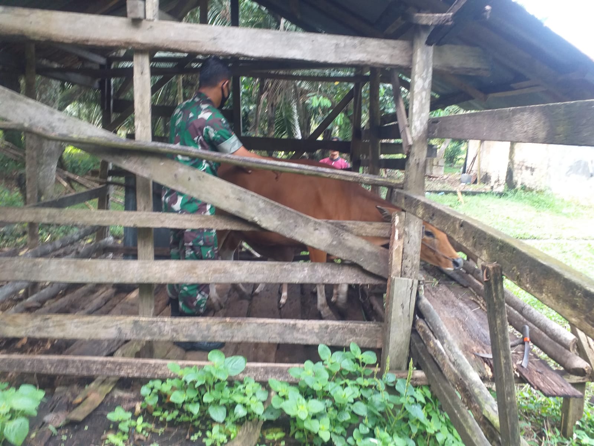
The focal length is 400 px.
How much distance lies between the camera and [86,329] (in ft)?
8.48

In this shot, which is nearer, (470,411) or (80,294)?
(470,411)

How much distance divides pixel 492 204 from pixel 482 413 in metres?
10.4

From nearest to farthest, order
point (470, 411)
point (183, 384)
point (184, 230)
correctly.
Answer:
point (470, 411) < point (183, 384) < point (184, 230)

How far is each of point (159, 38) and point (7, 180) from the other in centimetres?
1007

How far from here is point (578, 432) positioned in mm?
3016

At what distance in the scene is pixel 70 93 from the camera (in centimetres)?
897

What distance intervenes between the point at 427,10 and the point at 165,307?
10.9 ft

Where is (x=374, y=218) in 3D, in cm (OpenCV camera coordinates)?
(72, -4, 369)

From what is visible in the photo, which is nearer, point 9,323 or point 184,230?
point 9,323

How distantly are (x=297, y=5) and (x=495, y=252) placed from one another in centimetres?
343

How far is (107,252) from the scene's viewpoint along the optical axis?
489 centimetres

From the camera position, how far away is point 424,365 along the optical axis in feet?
8.14

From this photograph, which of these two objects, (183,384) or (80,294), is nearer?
(183,384)

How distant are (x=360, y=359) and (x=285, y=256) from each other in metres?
2.16

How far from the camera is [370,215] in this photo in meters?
3.71

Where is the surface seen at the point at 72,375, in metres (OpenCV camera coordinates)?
(-1.53, 1.04, 2.73)

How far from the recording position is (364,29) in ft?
11.3

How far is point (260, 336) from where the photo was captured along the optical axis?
8.63 ft

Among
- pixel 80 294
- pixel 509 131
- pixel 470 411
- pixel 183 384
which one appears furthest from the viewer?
pixel 80 294

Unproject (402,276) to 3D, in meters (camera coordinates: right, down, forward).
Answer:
(0.68, 0.34, 2.58)

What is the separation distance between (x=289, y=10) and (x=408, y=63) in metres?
2.18

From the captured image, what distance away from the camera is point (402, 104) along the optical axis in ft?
9.36
